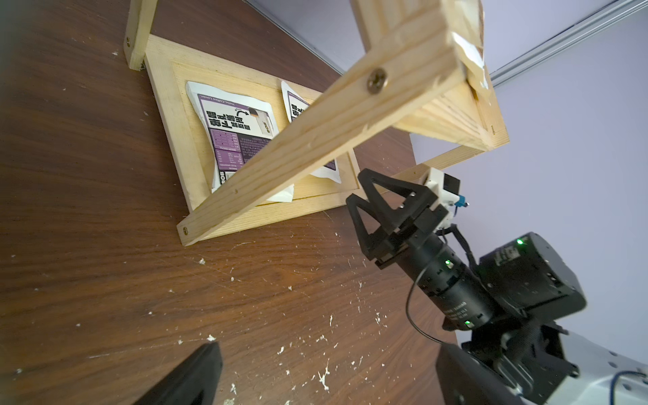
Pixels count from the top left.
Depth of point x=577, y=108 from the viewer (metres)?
0.523 metres.
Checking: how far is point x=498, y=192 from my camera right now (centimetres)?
61.3 centimetres.
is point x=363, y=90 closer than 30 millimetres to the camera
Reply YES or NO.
NO.
